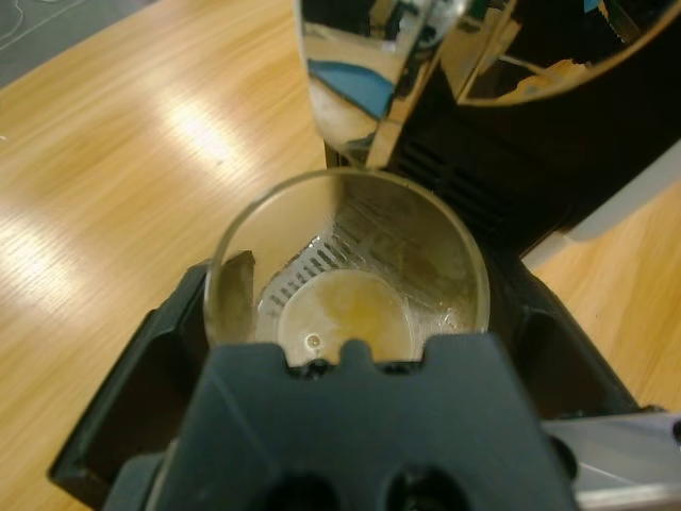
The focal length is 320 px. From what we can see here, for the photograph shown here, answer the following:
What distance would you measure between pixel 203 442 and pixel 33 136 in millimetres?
325

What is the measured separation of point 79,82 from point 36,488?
0.303m

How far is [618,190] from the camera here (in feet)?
0.213

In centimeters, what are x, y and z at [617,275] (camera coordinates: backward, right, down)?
(-20.2, 17.4, -0.1)

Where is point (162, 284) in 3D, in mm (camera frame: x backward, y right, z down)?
(-195, -114, 5)

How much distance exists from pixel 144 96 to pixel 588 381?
336 mm

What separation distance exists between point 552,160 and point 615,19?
28 mm

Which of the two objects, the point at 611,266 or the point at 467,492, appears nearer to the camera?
the point at 467,492

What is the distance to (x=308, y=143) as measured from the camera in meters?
0.241

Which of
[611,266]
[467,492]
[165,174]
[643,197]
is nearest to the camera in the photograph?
[467,492]

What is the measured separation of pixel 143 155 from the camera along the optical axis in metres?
0.233

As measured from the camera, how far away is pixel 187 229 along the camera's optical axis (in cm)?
21.0

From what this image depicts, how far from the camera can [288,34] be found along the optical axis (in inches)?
11.50

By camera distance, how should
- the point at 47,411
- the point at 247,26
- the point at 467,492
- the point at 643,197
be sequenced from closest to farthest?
the point at 467,492 < the point at 643,197 < the point at 47,411 < the point at 247,26

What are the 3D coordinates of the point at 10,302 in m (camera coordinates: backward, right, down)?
(-0.188, -0.207, 0.016)

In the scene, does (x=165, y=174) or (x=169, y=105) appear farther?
(x=169, y=105)

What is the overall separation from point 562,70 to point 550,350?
2.38 inches

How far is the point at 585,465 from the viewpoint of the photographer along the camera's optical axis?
44 mm

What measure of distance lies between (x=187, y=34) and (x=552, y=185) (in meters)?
0.355

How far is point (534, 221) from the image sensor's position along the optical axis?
0.278 ft

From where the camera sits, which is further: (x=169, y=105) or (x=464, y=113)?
(x=169, y=105)

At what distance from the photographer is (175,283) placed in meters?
0.195

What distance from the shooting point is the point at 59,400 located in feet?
0.548
